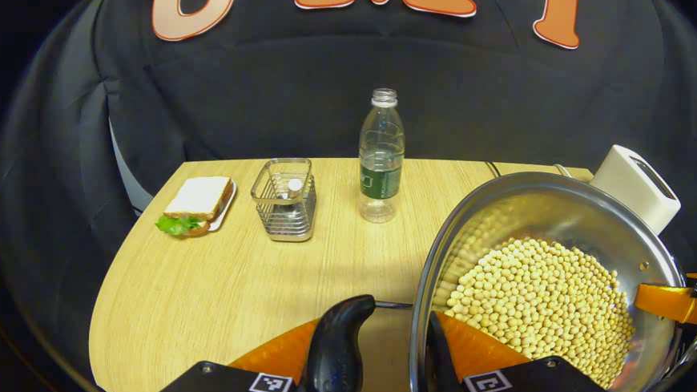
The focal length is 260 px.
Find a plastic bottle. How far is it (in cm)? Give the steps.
Position in the image: (382, 137)
Opposite edges: (359, 155), (403, 155)
Size in pixels = 403 - 359 = 44 px
Actual size ≈ 5.7 cm
Depth = focal length * actual size / size in pixels = 260 * 5.7 / 44 = 33.7 cm
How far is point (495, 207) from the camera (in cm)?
16.2
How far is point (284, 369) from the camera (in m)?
0.073
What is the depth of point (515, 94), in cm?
48.5
